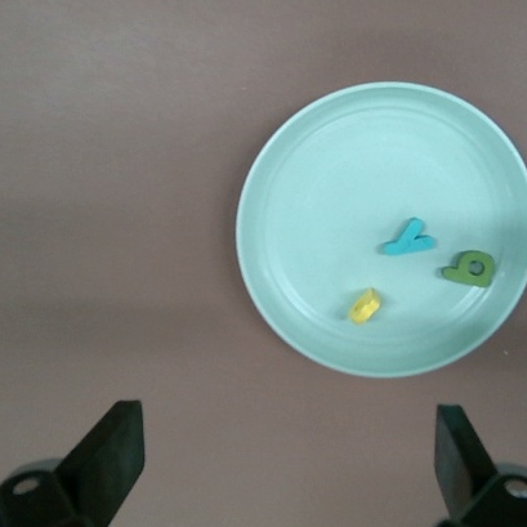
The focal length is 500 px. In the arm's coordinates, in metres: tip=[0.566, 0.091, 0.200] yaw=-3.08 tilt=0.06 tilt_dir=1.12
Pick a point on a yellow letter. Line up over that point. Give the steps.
Yellow letter: at (362, 304)
Where the gripper would land: (317, 271)
Error right in the image ≈ 0.032 m
Error up in the image ≈ -0.022 m
Image right, in the arm's axes = (cos(yaw), sin(yaw)) = (cos(-3.08), sin(-3.08)) = (-0.998, -0.062)
Image up, in the arm's axes = (-sin(yaw), cos(yaw)) = (0.062, -0.998)
Move = error right * image right + error up * image up = 0.032 * (-0.998, -0.062) + (-0.022) * (0.062, -0.998) = (-0.033, 0.020) m
New position = tip + move = (0.566, 0.091) + (-0.033, 0.020) = (0.533, 0.111) m
Distance to move = sqrt((-0.033)^2 + 0.020^2) = 0.039 m
Lined up to begin with (within 0.02 m)? 0.039 >= 0.02, so no
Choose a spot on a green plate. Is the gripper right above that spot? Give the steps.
Green plate: at (324, 208)
Where the gripper would land: (317, 271)
Error right in the image ≈ 0.005 m
Error up in the image ≈ 0.045 m
Image right, in the arm's axes = (cos(yaw), sin(yaw)) = (cos(-3.08), sin(-3.08)) = (-0.998, -0.062)
Image up, in the arm's axes = (-sin(yaw), cos(yaw)) = (0.062, -0.998)
Move = error right * image right + error up * image up = 0.005 * (-0.998, -0.062) + 0.045 * (0.062, -0.998) = (-0.002, -0.045) m
New position = tip + move = (0.566, 0.091) + (-0.002, -0.045) = (0.564, 0.046) m
Distance to move = sqrt((-0.002)^2 + (-0.045)^2) = 0.045 m
Lined up (within 0.02 m)? 0.045 >= 0.02, so no
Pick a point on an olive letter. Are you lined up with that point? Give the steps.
Olive letter: at (468, 268)
Where the gripper would land: (317, 271)
Error right in the image ≈ 0.104 m
Error up in the image ≈ 0.003 m
Image right, in the arm's axes = (cos(yaw), sin(yaw)) = (cos(-3.08), sin(-3.08)) = (-0.998, -0.062)
Image up, in the arm's axes = (-sin(yaw), cos(yaw)) = (0.062, -0.998)
Move = error right * image right + error up * image up = 0.104 * (-0.998, -0.062) + 0.003 * (0.062, -0.998) = (-0.104, -0.009) m
New position = tip + move = (0.566, 0.091) + (-0.104, -0.009) = (0.462, 0.082) m
Distance to move = sqrt((-0.104)^2 + (-0.009)^2) = 0.104 m
Lined up (within 0.02 m)? 0.104 >= 0.02, so no
